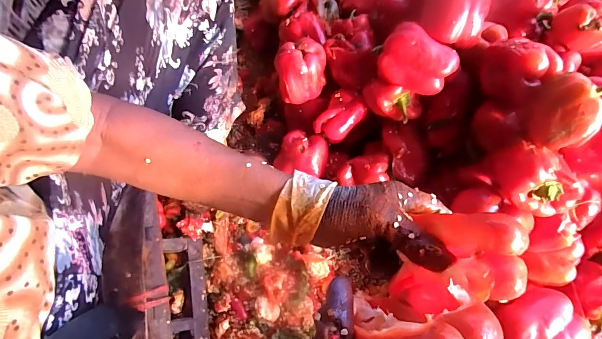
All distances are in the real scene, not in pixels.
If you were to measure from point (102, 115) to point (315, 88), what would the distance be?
1.291ft

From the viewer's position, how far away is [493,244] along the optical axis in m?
0.23

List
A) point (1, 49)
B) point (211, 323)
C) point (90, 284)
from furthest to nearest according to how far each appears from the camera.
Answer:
1. point (211, 323)
2. point (90, 284)
3. point (1, 49)

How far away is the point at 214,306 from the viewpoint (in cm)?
60.0

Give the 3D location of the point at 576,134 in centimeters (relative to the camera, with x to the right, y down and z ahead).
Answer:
(33.2, -4.2, 41.8)

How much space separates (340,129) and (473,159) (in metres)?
0.22

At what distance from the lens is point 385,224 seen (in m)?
0.27

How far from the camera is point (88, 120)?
276mm

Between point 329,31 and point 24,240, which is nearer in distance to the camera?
point 24,240

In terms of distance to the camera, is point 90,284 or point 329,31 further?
point 329,31

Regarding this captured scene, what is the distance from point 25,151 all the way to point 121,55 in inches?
6.04

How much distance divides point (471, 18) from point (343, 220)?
37.8 cm

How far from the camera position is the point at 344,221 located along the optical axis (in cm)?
27.6

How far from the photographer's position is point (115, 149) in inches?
11.73

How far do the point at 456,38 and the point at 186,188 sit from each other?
16.99 inches

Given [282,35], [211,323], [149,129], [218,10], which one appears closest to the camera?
[149,129]

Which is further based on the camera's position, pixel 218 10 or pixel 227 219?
pixel 227 219

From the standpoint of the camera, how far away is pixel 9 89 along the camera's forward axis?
0.22 m

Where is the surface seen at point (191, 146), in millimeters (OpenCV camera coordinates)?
(-95, -20, 303)

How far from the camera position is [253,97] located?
0.75 metres

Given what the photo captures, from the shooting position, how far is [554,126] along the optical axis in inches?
16.94

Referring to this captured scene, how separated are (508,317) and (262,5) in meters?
0.76

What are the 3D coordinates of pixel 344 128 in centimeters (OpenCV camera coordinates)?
(7.5, -7.1, 60.4)
